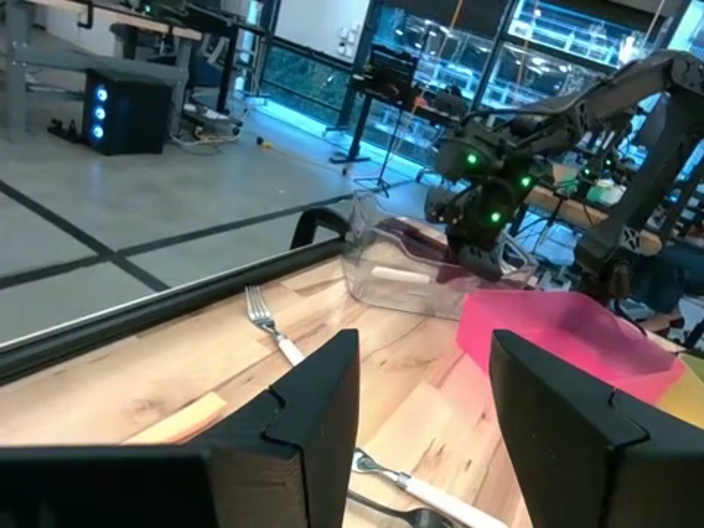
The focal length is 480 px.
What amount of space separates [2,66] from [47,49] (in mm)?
269

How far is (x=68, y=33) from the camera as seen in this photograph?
318.3 centimetres

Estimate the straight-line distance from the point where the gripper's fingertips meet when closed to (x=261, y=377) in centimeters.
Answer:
35.0

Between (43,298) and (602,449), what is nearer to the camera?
(602,449)

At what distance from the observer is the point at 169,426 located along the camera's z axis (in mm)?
346

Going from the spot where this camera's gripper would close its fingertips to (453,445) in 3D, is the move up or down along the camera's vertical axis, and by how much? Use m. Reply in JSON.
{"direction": "down", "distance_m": 0.145}

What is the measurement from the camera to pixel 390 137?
14.772 feet

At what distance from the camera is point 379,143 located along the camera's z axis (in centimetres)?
459.3

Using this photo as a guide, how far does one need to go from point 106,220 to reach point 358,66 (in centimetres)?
310.9

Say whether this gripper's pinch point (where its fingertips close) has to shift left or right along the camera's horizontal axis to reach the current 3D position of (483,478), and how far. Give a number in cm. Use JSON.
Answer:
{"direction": "right", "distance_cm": 9.6}

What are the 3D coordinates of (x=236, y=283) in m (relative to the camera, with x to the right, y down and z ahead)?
(-0.128, 0.022, 0.540)

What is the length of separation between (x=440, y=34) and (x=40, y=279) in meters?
3.805

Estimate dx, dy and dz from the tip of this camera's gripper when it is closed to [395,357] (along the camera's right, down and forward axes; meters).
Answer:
(0.032, 0.083, 0.418)

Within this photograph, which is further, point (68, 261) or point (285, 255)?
point (68, 261)

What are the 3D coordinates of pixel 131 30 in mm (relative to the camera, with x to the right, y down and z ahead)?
(-1563, -1662, 3469)

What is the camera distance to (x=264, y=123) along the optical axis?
4.935 meters

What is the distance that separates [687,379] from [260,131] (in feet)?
14.786

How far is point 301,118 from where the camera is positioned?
5.026 metres

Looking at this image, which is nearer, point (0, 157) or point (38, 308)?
point (38, 308)

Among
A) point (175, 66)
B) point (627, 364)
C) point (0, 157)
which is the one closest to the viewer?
point (627, 364)

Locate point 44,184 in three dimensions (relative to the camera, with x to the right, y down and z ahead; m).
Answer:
(-1.540, -0.401, 2.475)

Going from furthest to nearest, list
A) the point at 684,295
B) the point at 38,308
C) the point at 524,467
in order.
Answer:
the point at 684,295, the point at 38,308, the point at 524,467

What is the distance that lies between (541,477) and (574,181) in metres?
2.108

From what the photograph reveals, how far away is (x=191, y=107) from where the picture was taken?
12.715 ft

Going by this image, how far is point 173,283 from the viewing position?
2.002m

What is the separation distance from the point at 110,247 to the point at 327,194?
179.9 cm

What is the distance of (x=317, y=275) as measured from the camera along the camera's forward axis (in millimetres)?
649
